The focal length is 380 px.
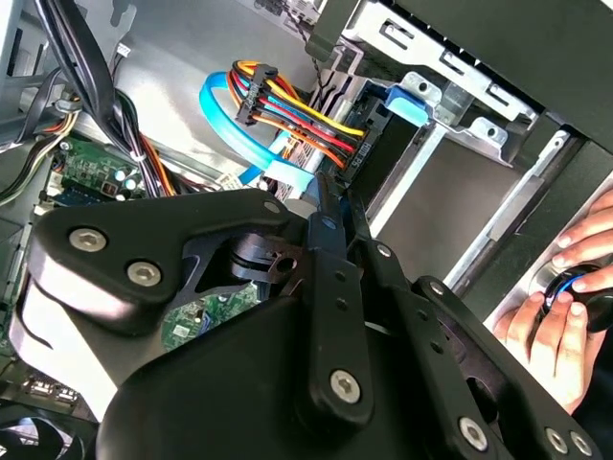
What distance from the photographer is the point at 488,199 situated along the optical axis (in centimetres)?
19.5

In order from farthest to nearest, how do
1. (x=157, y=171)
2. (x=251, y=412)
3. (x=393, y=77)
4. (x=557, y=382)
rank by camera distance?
(x=557, y=382), (x=157, y=171), (x=393, y=77), (x=251, y=412)

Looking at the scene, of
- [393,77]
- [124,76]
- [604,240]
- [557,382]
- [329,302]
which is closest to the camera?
[329,302]

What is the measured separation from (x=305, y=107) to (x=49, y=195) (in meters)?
0.225

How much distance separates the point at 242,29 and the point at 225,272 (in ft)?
0.741

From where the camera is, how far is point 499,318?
40.4cm

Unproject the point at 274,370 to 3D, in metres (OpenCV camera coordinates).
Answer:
(-0.006, 0.026, 0.070)

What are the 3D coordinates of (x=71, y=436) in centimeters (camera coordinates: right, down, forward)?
(-19.8, 17.6, 31.7)

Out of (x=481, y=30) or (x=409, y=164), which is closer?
(x=481, y=30)

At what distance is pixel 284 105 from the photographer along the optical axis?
0.151 metres

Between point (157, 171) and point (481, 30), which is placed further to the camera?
point (157, 171)

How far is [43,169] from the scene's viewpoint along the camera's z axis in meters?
0.288

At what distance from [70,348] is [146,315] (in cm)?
1.5

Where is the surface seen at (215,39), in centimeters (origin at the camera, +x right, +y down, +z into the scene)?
(-6.5, -13.7, 27.4)

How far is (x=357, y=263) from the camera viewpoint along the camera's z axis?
12.0 centimetres

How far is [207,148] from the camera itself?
307mm

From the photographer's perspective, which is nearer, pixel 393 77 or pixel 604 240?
pixel 393 77

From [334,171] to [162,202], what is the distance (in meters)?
0.088

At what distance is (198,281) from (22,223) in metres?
0.294

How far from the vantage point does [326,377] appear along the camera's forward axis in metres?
0.064

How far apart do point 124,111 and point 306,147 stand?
0.111 meters

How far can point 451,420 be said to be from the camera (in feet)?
0.213

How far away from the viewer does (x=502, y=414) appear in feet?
0.287
